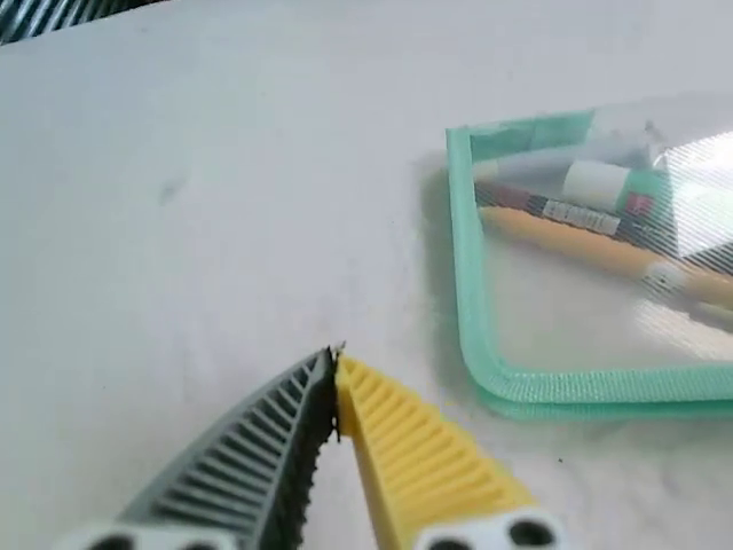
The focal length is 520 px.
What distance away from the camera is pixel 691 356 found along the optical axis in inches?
6.82

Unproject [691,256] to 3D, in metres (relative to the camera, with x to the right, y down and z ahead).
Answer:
(0.121, -0.007, 0.193)

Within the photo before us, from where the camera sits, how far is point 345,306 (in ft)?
0.713

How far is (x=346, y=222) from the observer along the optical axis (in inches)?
9.58

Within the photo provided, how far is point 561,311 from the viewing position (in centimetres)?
19.3

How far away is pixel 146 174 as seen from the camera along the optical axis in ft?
0.975

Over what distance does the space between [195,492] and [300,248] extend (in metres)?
0.164

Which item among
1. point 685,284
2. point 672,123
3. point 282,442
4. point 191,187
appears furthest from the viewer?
point 191,187

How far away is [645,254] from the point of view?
0.649ft

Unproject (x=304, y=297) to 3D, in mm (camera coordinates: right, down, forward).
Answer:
(-27, 10, 225)

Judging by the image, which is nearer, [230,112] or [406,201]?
[406,201]

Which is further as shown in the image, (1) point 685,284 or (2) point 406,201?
(2) point 406,201

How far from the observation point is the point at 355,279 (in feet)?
0.735

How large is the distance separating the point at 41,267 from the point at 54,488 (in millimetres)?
124

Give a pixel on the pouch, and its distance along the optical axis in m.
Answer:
[550, 276], 0.203 m

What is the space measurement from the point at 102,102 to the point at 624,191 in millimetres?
327

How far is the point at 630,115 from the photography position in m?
0.242

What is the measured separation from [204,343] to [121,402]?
0.040m
